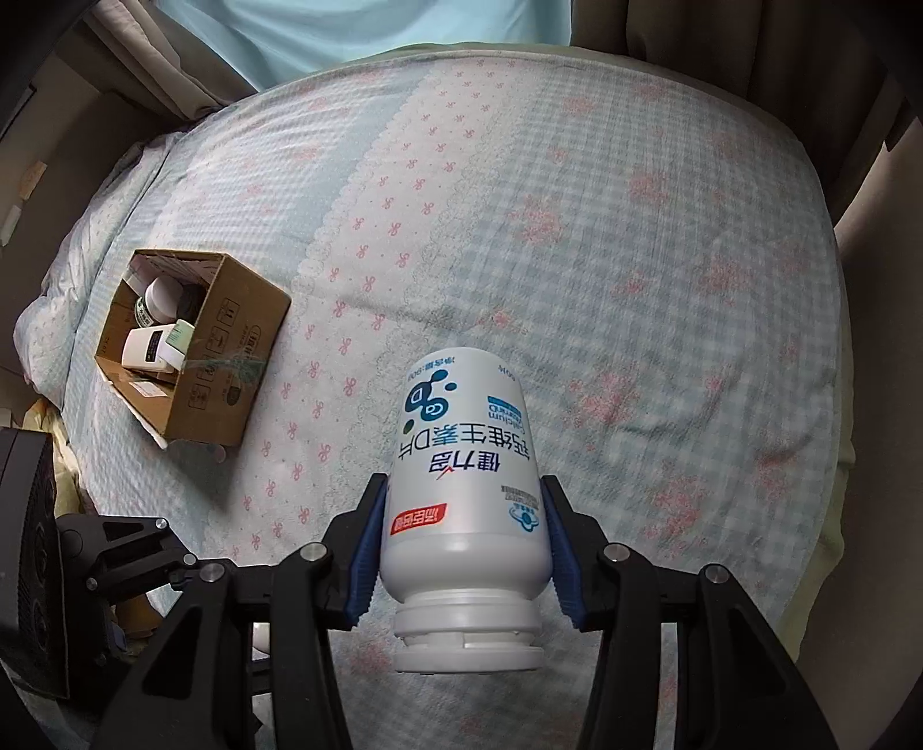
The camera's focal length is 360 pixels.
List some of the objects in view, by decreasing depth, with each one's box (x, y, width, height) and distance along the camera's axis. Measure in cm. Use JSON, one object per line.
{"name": "brown cardboard box", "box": [96, 250, 194, 195], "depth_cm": 27.3}
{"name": "white lidded jar", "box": [380, 347, 171, 326], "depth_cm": 7.8}

